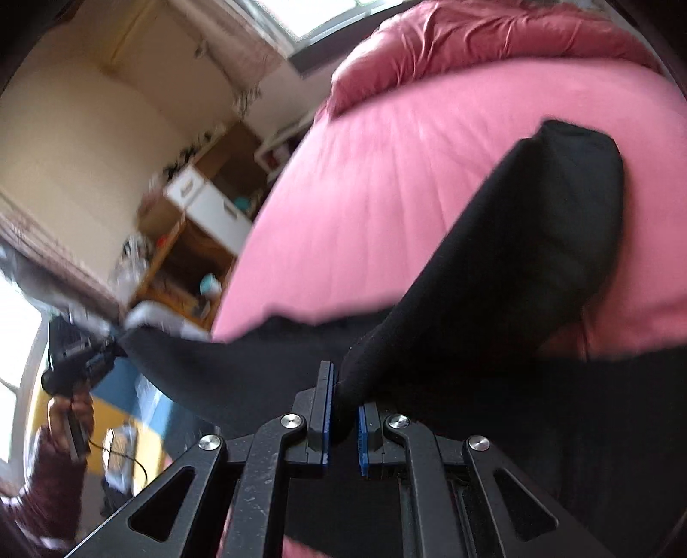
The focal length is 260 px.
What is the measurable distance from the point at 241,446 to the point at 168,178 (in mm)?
2250

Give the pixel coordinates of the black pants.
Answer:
[515,266]

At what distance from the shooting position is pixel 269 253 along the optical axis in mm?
484

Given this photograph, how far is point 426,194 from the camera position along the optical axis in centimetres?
32.5

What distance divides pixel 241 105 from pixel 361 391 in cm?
217.0

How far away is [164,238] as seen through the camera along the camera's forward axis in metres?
1.265

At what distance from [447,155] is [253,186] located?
7.176ft

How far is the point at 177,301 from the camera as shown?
1305mm

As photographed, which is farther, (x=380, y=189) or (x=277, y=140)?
(x=277, y=140)

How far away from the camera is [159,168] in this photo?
5.188 ft

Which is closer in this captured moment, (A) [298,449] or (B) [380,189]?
(A) [298,449]

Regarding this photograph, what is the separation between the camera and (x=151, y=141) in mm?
1490

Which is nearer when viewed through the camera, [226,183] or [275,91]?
[275,91]

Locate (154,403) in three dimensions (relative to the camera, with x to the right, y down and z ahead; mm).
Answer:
(-736, 404, 787)

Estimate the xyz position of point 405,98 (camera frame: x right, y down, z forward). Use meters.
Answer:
(0.193, -0.621, 0.622)

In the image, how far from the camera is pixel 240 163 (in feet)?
6.456

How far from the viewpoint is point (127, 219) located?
1.362m

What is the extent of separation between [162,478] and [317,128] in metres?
1.157
